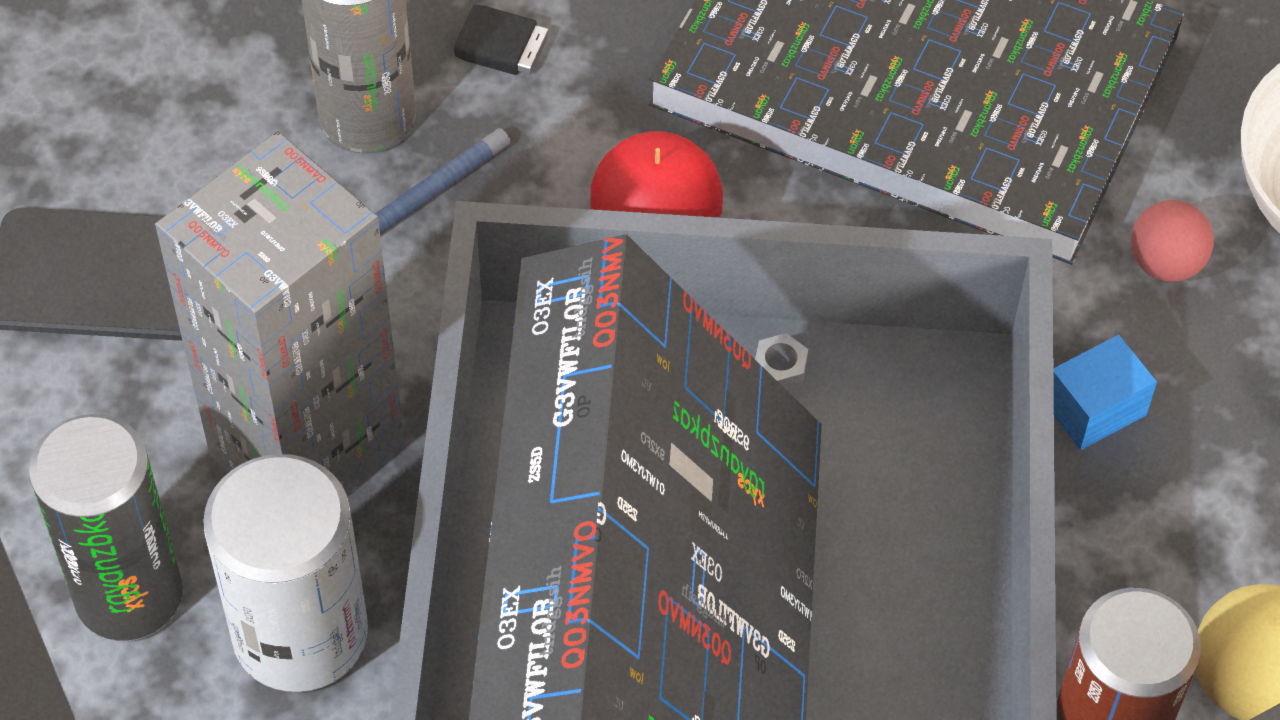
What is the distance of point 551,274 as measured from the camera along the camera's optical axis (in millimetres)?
1254

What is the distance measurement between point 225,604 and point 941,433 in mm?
376

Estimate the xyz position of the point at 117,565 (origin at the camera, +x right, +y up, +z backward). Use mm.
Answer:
(-242, -95, -1305)

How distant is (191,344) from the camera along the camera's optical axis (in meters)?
1.33

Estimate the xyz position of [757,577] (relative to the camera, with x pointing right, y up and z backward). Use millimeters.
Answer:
(54, -100, -1297)

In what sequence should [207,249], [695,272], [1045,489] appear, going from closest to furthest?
[207,249], [1045,489], [695,272]

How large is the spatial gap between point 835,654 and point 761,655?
9.3 centimetres

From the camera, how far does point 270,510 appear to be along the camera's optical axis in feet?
4.18

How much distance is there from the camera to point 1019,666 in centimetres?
133.4

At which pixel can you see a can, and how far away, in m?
(107, 526), 1.274 m

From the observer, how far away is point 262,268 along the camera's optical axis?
1242 mm

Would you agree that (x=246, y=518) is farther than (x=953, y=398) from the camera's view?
No

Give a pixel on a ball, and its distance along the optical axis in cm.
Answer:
(1172, 240), 145.9 cm

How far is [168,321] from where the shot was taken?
57.56 inches

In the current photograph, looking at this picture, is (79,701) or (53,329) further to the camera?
(53,329)

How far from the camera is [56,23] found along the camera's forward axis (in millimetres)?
1576

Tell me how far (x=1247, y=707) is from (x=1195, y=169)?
1.117 ft

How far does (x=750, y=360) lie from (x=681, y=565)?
0.14 meters

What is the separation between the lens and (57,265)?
1.48 metres
